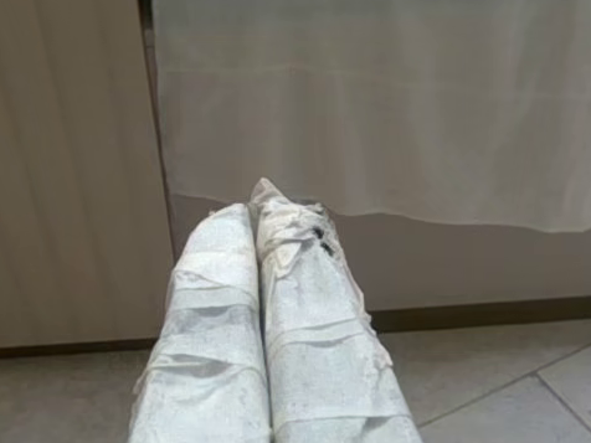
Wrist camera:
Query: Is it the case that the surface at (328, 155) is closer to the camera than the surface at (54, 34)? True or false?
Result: false
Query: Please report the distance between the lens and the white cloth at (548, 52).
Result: approx. 0.694 metres
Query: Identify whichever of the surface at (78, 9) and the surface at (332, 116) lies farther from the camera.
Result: the surface at (332, 116)
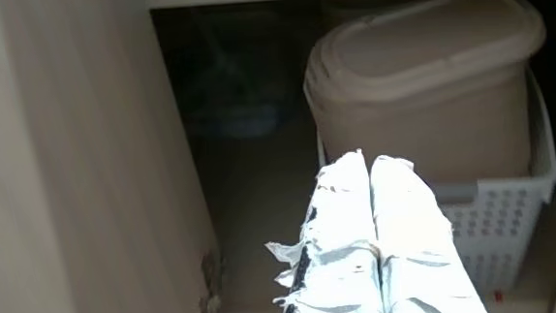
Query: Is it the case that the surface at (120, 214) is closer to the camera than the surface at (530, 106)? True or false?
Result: true
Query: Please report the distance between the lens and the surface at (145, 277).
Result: approx. 0.549 metres
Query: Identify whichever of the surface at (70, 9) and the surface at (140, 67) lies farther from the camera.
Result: the surface at (140, 67)
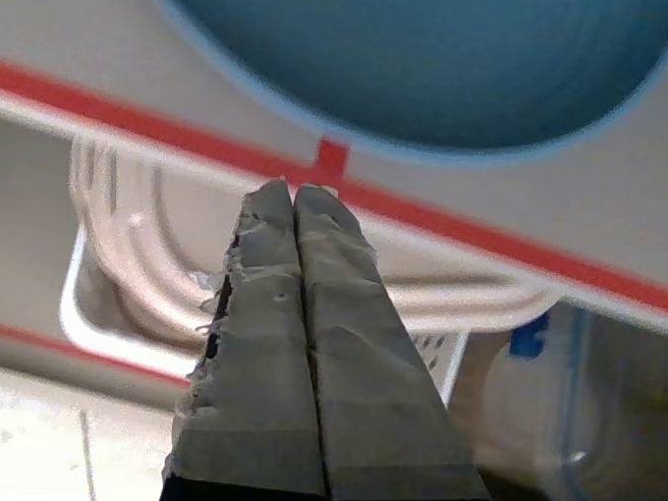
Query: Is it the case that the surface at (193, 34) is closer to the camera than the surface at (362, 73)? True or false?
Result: true
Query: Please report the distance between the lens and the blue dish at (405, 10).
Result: approx. 0.213 metres
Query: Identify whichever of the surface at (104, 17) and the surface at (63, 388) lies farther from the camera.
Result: the surface at (63, 388)
